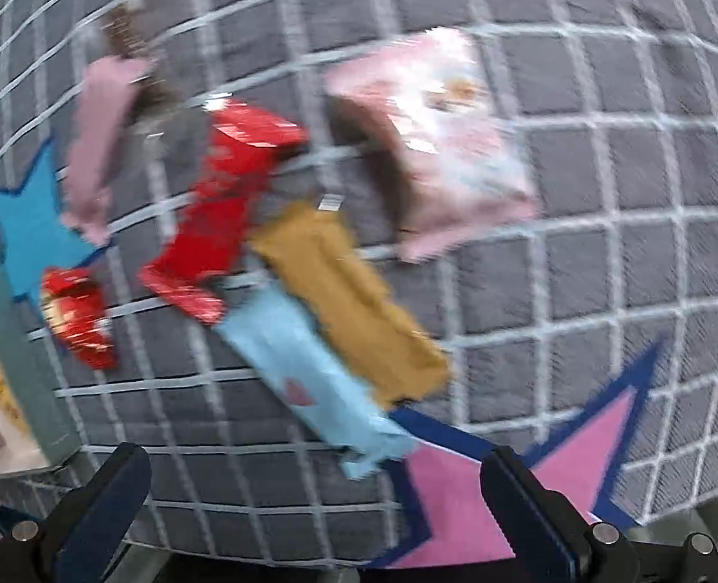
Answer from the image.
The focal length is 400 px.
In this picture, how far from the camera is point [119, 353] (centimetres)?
19.0 cm

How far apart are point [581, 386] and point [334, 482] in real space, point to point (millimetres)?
132 mm

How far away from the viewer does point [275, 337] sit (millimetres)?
168 mm

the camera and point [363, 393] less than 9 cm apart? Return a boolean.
False

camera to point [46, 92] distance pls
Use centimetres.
15.5 cm

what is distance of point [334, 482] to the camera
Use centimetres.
18.9 cm

